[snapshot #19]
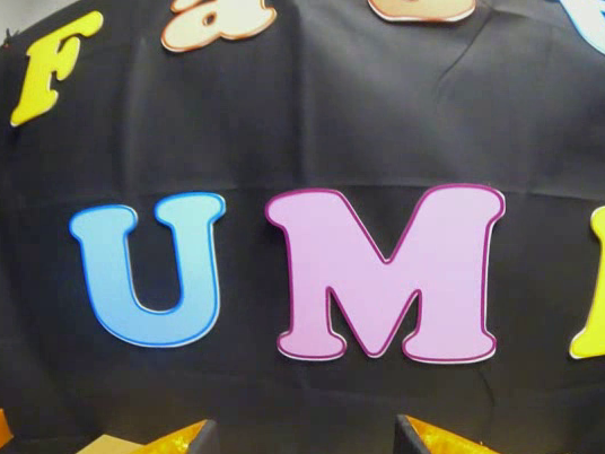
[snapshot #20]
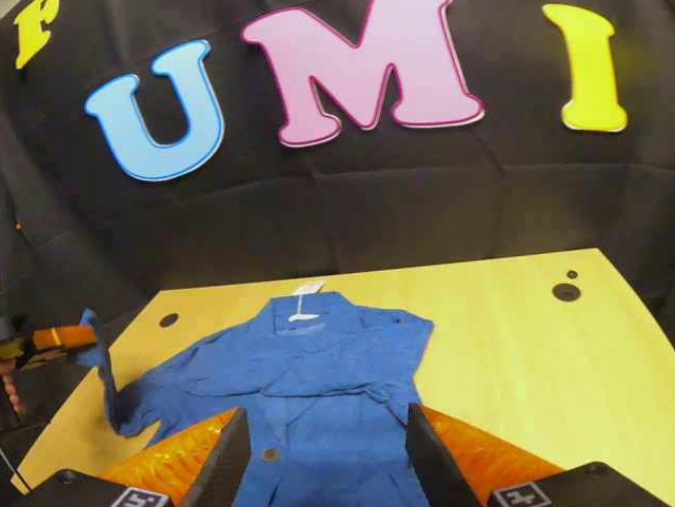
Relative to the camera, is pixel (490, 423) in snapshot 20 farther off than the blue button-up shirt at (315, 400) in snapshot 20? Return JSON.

{"estimate": false}

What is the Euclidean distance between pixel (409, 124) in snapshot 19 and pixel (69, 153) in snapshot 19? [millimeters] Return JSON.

{"estimate_mm": 644}

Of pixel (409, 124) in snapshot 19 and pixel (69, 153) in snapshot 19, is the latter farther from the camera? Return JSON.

{"estimate": true}

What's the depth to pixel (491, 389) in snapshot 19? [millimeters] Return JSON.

{"estimate_mm": 516}

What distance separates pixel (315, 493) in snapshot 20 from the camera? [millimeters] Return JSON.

{"estimate_mm": 287}

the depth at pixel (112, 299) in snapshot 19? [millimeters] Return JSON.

{"estimate_mm": 635}

